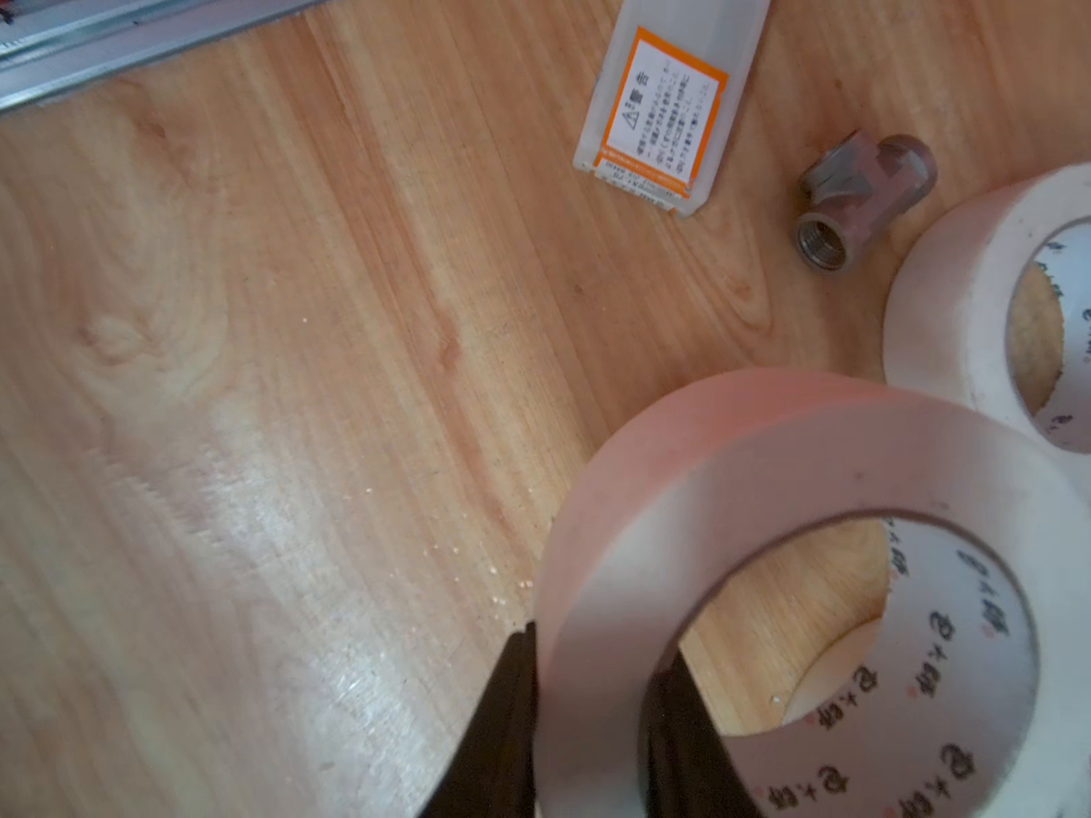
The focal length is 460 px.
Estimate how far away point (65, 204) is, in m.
0.141
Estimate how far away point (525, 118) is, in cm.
16.3
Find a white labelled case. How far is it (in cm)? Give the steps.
Position in the image: (661, 105)
Endpoints: (601, 70), (736, 111)
Size in pixels = √((736 − 601)² + (111 − 70)²) = 141 px
Real size ≈ 4.8 cm
Depth = focal length × real size / size in pixels = 460 × 4.8 / 141 = 15.7 cm
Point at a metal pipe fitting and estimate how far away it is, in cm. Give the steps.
Position in the image: (858, 193)
Endpoints: (822, 158), (886, 226)
Size in pixels = √((886 − 822)² + (226 − 158)²) = 93 px
Real size ≈ 3.3 cm
Depth = focal length × real size / size in pixels = 460 × 3.3 / 93 = 16.3 cm
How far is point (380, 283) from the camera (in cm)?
15.7
